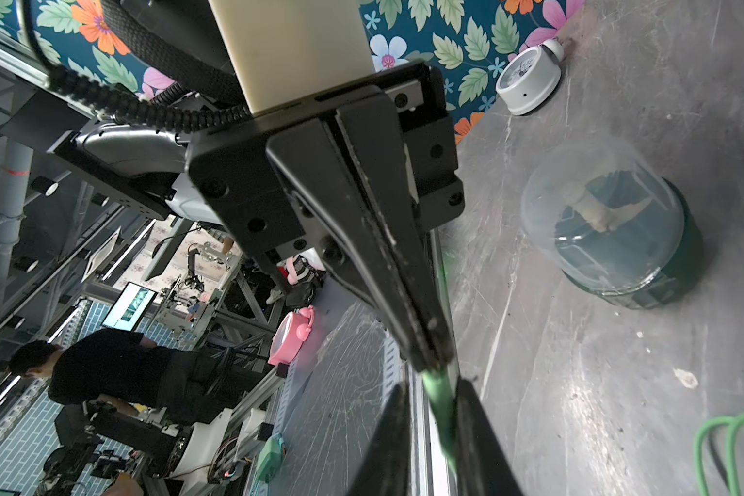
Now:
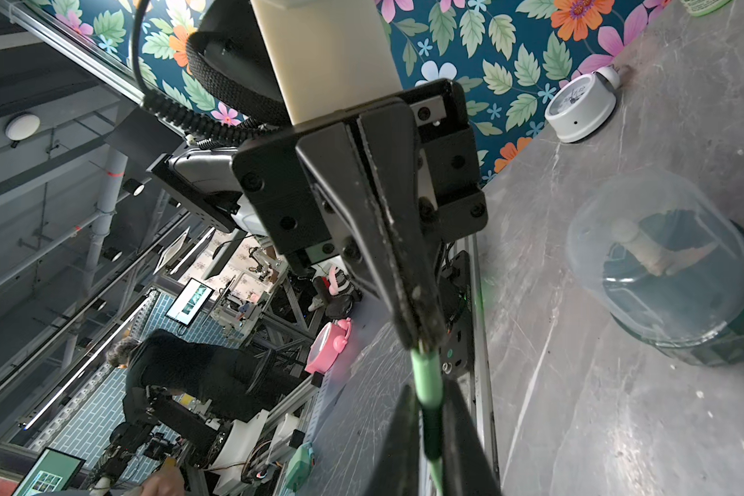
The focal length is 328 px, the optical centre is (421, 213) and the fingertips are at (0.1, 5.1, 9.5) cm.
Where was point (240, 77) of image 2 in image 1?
[176, 39]
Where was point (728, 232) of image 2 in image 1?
[661, 187]
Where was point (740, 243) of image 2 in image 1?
[671, 197]
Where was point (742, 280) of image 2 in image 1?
[672, 229]
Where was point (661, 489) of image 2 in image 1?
[610, 420]
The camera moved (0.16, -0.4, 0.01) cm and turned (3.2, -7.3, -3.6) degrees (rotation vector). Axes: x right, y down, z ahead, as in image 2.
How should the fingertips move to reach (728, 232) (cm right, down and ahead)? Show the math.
Match in image 1: (661, 187)
Lens distortion: small, but non-square pixels can throw off triangulation
Depth by eye ≈ 17.9 cm
Right of the camera = (x − centre x) × depth / focal length = (728 − 421) × 17.9 / 328 = 16.8 cm
Down from the camera = (y − centre y) × depth / focal length = (232 − 213) × 17.9 / 328 = 1.0 cm
Offset = (right, down, depth) − fingertips = (16.8, 1.0, 17.9) − (0.1, 5.1, 9.5) = (16.7, -4.1, 8.4) cm
Would the fingertips close on that exact spot? no
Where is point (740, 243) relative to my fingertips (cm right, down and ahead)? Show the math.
Match in image 1: (671, 197)
Lens distortion: small, but non-square pixels can throw off triangulation
Depth by eye ≈ 17.9 cm
Right of the camera ≈ 17.5 cm
Down from the camera ≈ 1.5 cm
Offset = (right, down, depth) − fingertips = (17.5, 1.5, 17.9) − (0.1, 5.1, 9.5) = (17.4, -3.6, 8.4) cm
Would the fingertips close on that exact spot? no
